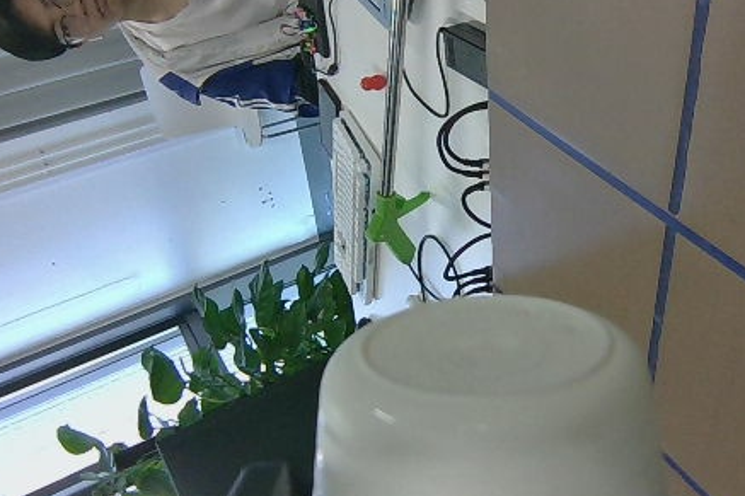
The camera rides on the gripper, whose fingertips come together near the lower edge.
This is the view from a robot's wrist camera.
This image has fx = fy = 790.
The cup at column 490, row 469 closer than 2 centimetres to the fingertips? No
